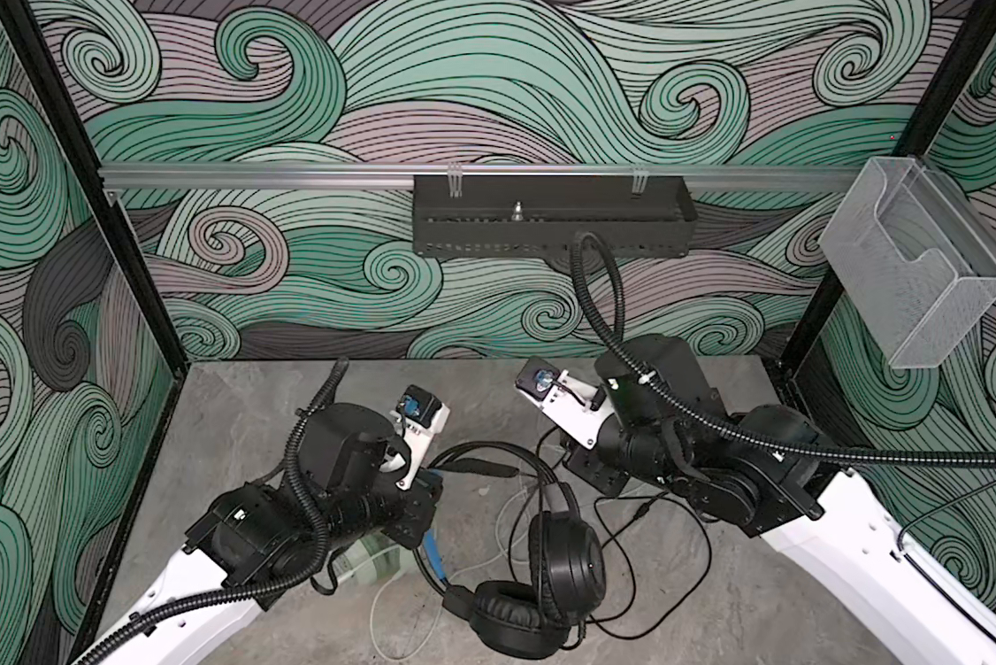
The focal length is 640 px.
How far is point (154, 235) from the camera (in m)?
1.081
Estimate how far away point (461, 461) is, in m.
0.700
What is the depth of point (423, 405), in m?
0.598
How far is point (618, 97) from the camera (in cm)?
91.3
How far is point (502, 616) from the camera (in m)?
0.599
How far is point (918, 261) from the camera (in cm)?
81.2
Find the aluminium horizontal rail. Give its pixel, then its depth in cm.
(127, 177), 96.8 cm
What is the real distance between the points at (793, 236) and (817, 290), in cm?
13.0
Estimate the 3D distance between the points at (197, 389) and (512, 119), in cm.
73.5
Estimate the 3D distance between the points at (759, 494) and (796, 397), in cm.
97.0
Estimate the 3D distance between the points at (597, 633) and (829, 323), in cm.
73.6
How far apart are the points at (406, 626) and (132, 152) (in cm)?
81.2
